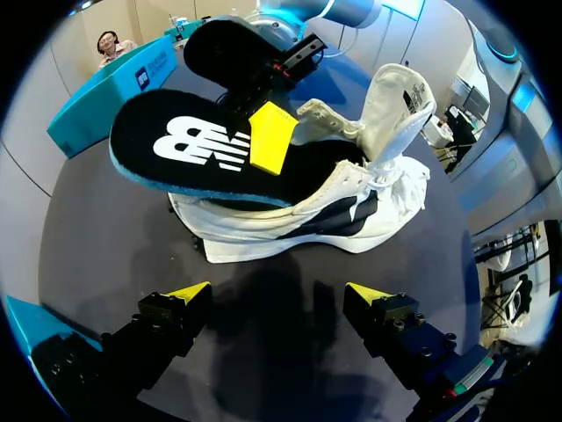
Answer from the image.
Measure how far pixel (129, 243) and pixel (401, 311) are from each other. Measure in mm.
Answer: Roughly 275 millimetres.
What distance separates pixel (128, 230) from the camera, in mm?
Answer: Roughly 187 millimetres.
Is pixel (325, 276) or pixel (183, 71) the nearer one?
Answer: Pixel (325, 276).
Kindly provide the distance between pixel (183, 71) and pixel (277, 180). Measure in mm.
Answer: Roughly 572 millimetres.
I'd like to know how much farther pixel (129, 243) is than pixel (401, 311) from where the camera is. Measure in mm.
Answer: Roughly 119 millimetres.
